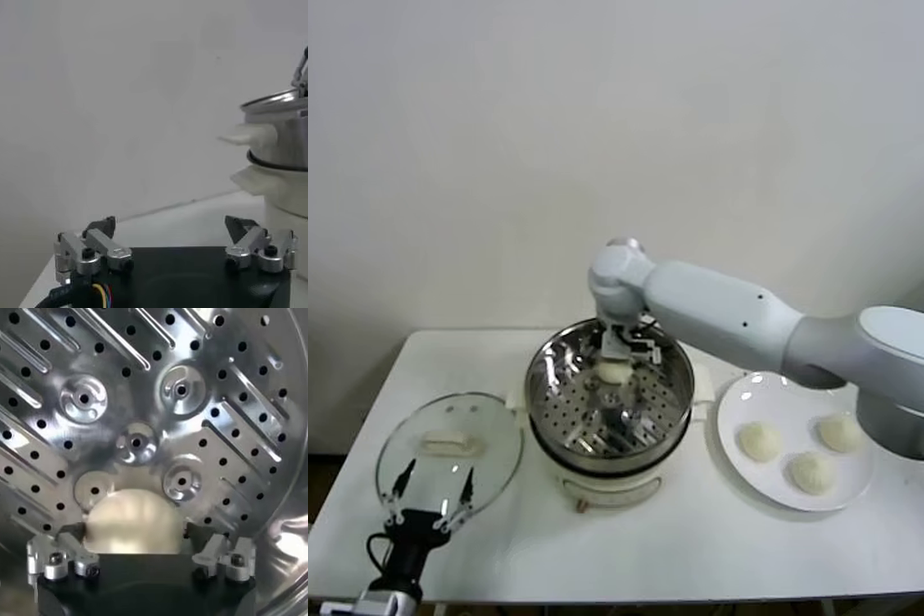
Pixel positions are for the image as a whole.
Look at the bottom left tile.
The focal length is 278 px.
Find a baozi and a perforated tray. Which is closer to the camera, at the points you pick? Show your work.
Baozi: at (129, 523), depth ≈ 22.6 cm
Perforated tray: at (22, 400), depth ≈ 19.8 cm
Compare the depths: 19.8 < 22.6
Answer: perforated tray
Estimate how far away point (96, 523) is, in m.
0.23
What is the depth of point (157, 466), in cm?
22.2
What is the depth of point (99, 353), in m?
0.19
